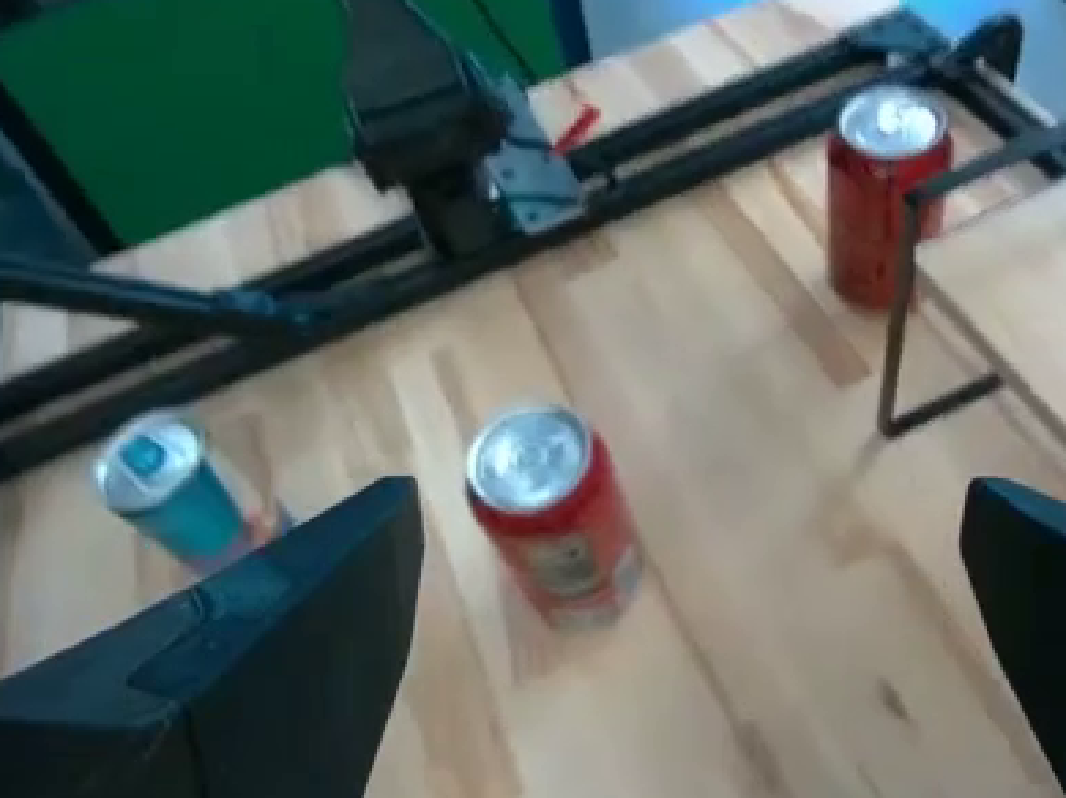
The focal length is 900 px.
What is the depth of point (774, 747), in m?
0.409
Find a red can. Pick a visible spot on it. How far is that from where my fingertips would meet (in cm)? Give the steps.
Where the fingertips would meet: at (721, 529), depth ≈ 10.9 cm
Red can: at (889, 148), depth ≈ 45.7 cm
Ahead = object depth − fingertip depth = 45.7 − 10.9 = 34.8 cm
Right of the fingertips ≈ 12.0 cm
Down from the fingertips ≈ -13.5 cm
Distance = √(ahead² + right² + down²) = √(34.8² + 12.0² + (-13.5)²) = 39.2 cm
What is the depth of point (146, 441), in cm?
40.3
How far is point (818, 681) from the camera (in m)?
0.423
